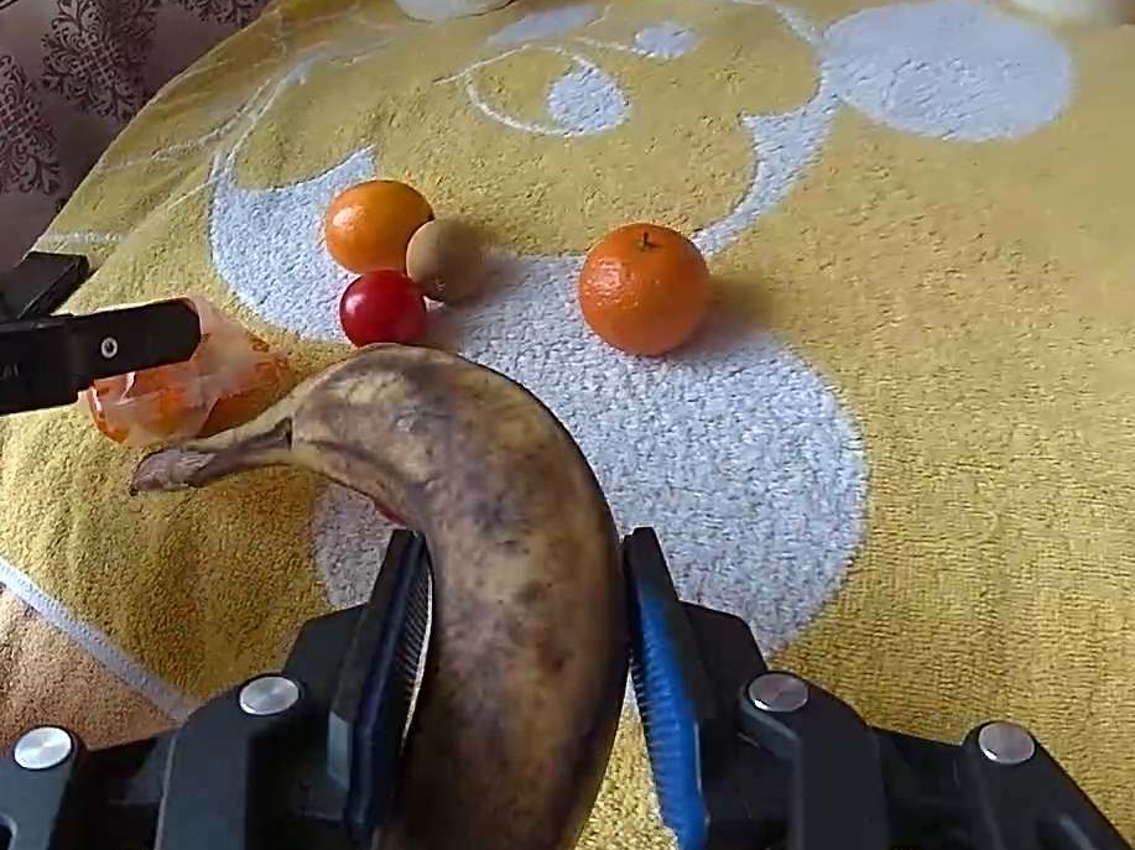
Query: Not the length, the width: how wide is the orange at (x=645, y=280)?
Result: 1.5 inches
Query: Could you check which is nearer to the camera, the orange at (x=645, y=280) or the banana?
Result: the banana
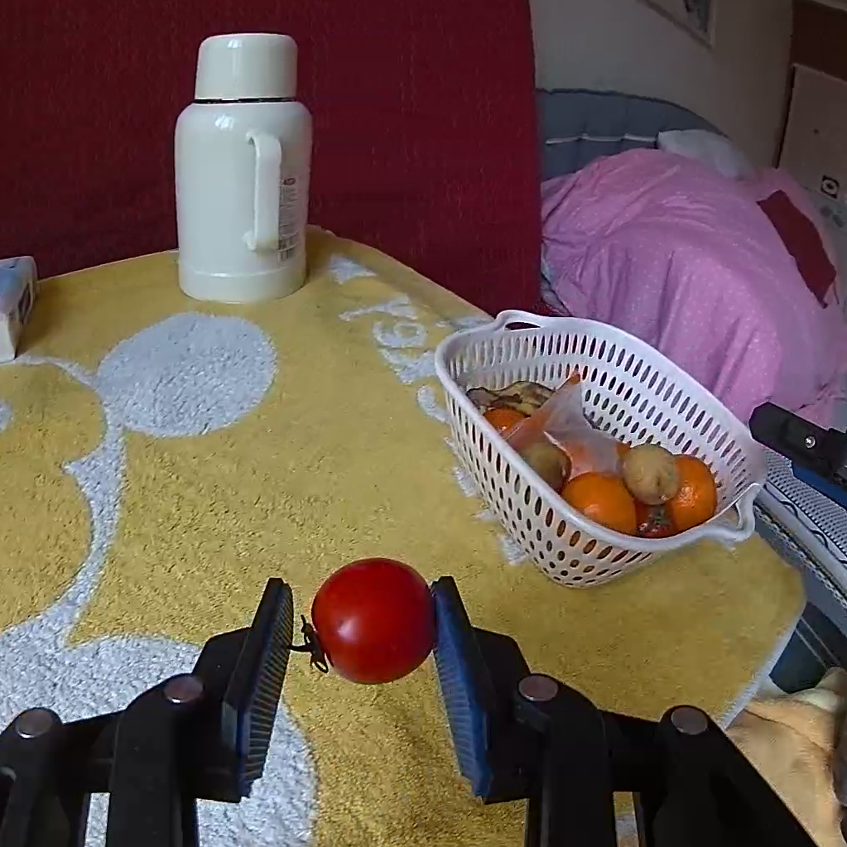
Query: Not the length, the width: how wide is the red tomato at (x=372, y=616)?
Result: 1.1 inches
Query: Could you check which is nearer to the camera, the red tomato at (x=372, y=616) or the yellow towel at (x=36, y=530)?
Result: the red tomato
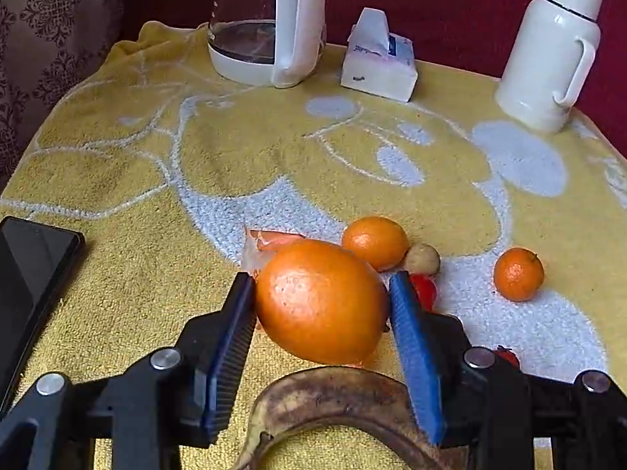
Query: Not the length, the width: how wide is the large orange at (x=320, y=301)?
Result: 1.5 inches
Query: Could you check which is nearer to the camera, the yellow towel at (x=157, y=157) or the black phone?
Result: the black phone
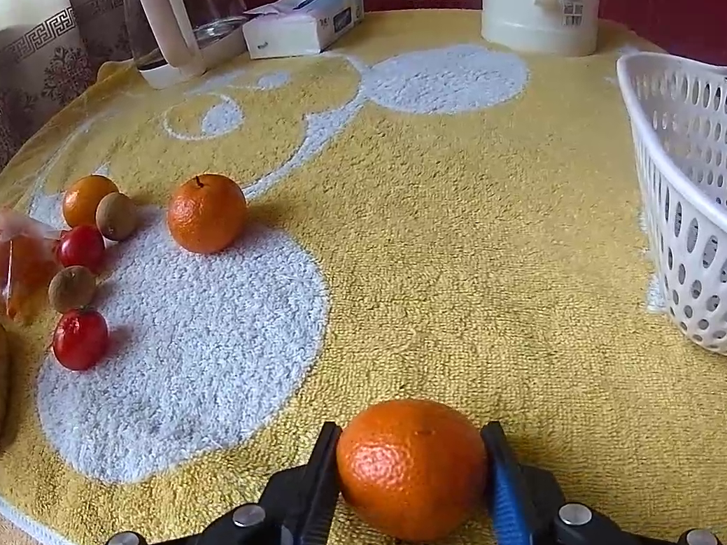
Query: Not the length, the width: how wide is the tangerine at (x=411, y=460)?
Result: 1.4 inches
